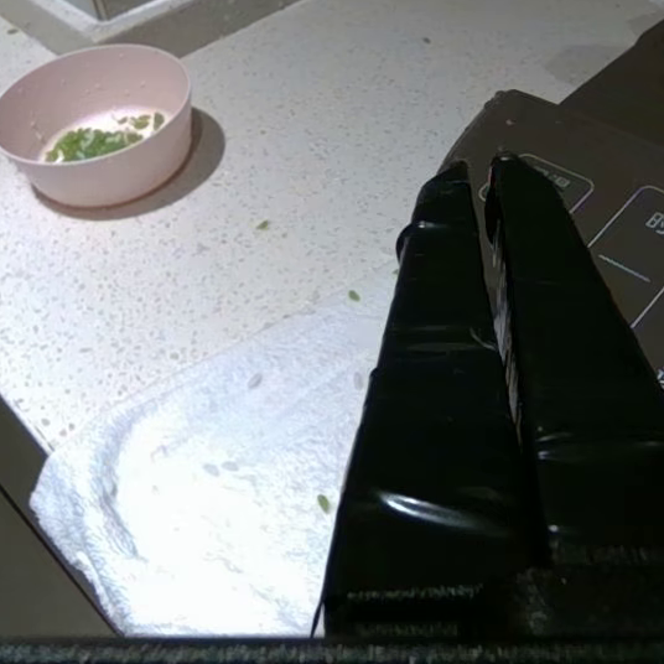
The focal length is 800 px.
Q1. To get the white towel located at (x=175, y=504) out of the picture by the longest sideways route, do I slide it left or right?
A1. Right

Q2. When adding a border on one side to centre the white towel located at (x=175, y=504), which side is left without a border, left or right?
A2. Right

